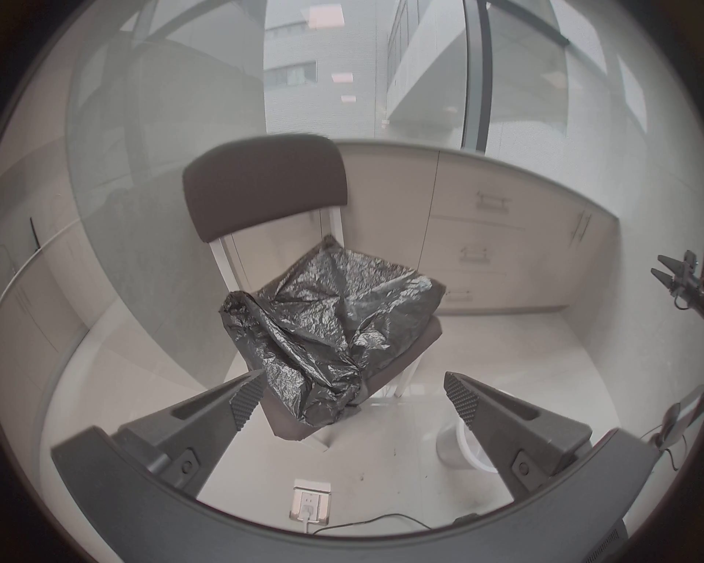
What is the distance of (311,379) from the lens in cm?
24.5

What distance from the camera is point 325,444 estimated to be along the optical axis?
50.7 centimetres

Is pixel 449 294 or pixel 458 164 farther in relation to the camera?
pixel 449 294

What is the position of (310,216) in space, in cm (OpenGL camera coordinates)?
(-14.5, 22.7, -63.4)

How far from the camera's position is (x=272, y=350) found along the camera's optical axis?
11.42 inches

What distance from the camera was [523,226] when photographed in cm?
57.9

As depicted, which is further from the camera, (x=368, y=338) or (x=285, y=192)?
(x=285, y=192)

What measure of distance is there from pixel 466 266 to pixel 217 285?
1022 millimetres

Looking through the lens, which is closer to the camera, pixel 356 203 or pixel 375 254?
pixel 356 203

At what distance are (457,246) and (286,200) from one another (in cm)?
61.7

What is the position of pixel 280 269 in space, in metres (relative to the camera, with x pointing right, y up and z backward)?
(-0.302, 0.051, -0.774)

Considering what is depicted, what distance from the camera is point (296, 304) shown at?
400 mm

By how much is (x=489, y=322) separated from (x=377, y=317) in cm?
97.2

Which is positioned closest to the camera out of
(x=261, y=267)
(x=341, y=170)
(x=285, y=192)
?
(x=285, y=192)

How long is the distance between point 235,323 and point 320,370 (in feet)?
0.69

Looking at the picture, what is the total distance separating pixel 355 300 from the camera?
392 mm

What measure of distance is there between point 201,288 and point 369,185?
2.231ft

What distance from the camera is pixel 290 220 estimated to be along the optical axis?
64.2cm

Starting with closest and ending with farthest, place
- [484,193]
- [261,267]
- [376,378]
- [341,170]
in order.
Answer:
[376,378] < [341,170] < [484,193] < [261,267]

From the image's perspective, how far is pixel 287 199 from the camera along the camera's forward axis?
0.41 m

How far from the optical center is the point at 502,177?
48.9 centimetres

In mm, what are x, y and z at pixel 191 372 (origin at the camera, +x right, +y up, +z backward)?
(-547, -310, -486)

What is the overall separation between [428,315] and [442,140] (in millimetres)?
1058
